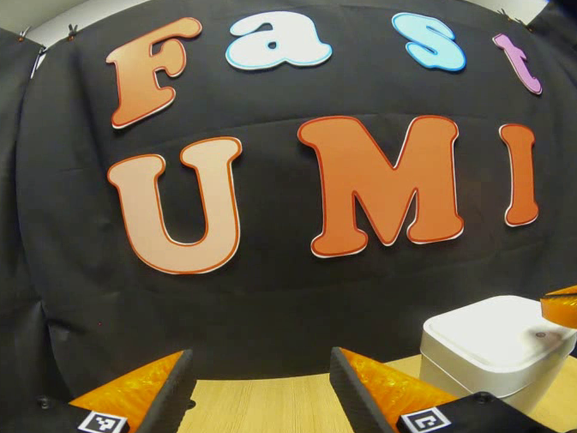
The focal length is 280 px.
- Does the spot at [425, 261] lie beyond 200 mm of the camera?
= yes
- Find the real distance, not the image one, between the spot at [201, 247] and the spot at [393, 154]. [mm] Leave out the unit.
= 308
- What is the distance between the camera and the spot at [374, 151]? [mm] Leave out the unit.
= 355
